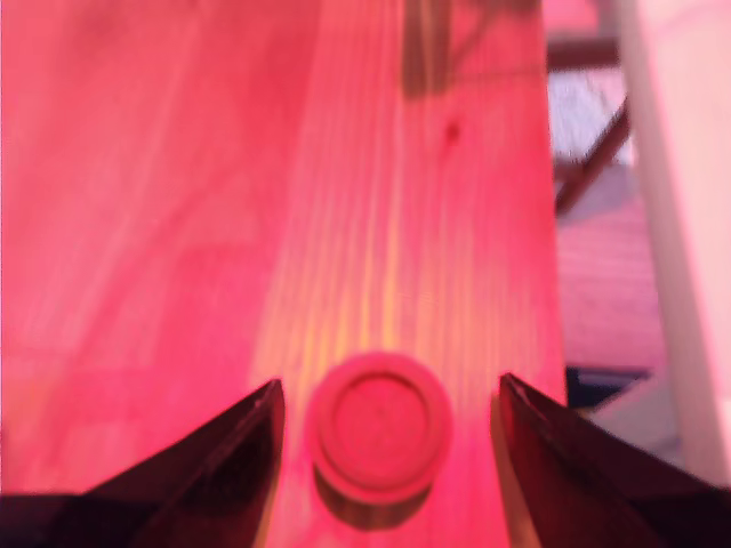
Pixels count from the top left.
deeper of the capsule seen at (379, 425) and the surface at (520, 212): The surface at (520, 212)
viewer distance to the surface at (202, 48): 18.9 cm
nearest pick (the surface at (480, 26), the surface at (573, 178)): The surface at (480, 26)
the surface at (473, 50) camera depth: 19.4 cm
